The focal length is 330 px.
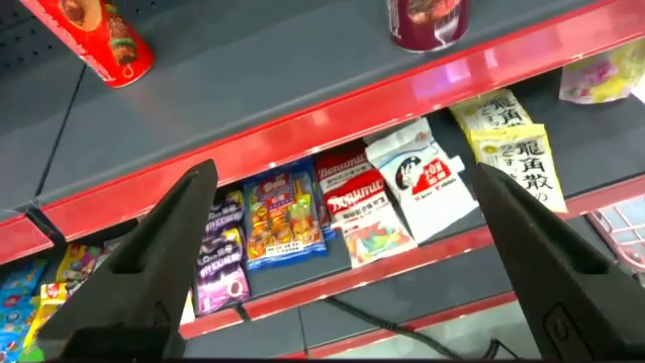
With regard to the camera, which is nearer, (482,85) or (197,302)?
(482,85)

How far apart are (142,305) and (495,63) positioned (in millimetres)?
301

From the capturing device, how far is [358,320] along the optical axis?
95.0 cm

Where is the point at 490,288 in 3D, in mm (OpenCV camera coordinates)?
(463, 296, 909)

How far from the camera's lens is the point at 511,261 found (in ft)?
0.339

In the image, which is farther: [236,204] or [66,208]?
[236,204]

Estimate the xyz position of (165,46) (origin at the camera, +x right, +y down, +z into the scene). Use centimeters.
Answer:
(-19.7, -16.9, 41.9)

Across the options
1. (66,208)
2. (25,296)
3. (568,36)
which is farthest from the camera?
(25,296)

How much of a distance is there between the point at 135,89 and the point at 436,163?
1.675 ft

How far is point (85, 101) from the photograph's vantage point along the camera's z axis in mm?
401

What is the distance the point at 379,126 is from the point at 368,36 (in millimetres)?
87

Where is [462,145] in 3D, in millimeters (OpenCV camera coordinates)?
(292, -75, 696)

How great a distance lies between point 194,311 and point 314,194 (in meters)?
0.334

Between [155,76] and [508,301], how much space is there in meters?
0.988

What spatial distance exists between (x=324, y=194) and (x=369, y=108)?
418mm

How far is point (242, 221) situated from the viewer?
0.729m

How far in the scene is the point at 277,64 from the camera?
12.88 inches

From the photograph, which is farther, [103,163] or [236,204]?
[236,204]

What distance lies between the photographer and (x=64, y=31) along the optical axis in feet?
1.133

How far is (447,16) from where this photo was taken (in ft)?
0.840

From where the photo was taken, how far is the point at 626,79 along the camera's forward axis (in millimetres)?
636

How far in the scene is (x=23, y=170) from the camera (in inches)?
13.98

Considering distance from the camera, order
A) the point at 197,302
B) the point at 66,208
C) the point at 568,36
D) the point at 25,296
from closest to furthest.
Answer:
the point at 568,36 < the point at 66,208 < the point at 197,302 < the point at 25,296
